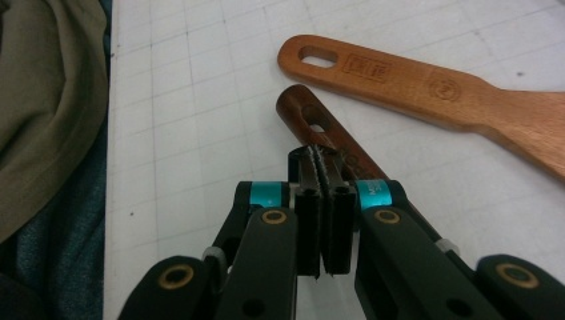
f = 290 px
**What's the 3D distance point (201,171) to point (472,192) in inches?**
4

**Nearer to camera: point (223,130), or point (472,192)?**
point (472,192)

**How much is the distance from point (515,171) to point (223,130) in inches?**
5

